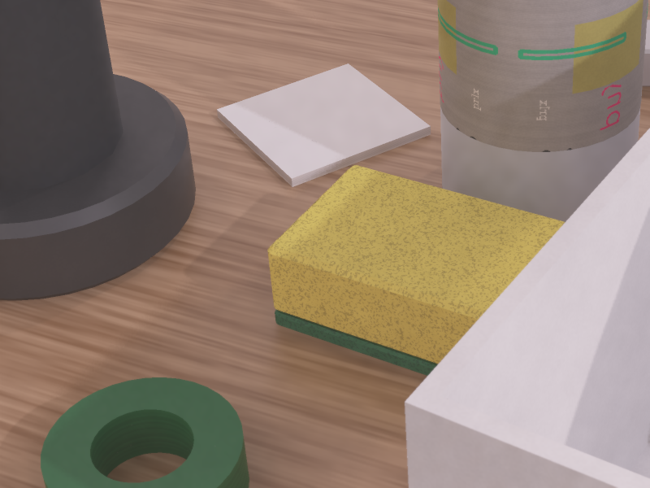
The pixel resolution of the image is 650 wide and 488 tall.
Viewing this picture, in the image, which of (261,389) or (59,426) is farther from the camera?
(261,389)

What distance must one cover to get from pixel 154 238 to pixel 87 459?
0.126 meters

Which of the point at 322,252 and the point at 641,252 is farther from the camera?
the point at 322,252

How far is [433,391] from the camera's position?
0.993ft

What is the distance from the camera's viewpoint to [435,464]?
1.004 ft

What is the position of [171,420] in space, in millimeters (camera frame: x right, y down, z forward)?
(-48, 56, 454)

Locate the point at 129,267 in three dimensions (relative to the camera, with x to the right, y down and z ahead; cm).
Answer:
(-7.3, 0.9, 53.9)

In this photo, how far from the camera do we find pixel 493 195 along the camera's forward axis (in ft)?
1.767

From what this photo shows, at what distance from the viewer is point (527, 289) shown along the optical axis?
1.077ft

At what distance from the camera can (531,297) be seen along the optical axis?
32.9cm

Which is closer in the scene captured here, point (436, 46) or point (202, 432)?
point (202, 432)

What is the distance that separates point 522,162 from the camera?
0.524m

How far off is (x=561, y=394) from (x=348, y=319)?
0.135 metres

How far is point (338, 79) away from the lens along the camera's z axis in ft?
2.115

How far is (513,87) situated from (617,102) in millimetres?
40

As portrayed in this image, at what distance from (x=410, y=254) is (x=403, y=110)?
148 millimetres

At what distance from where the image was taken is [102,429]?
0.449 m
